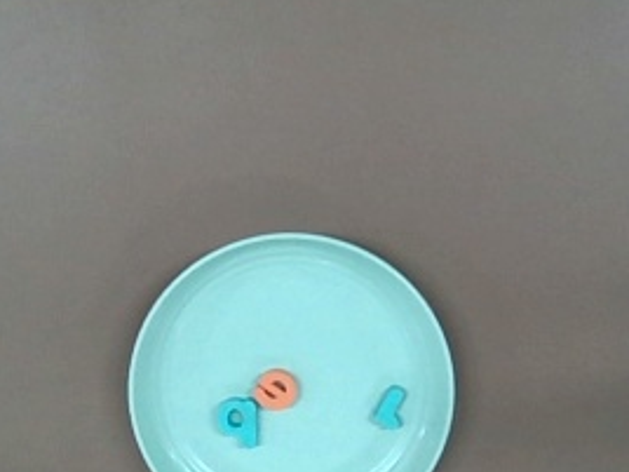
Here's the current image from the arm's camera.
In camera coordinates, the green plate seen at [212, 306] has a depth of 56.3 centimetres.
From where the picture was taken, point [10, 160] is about 55.8 centimetres away.
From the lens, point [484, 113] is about 55.6 centimetres away.
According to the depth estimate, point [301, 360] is 56.9 centimetres from the camera.
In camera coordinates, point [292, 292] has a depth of 56.3 centimetres.
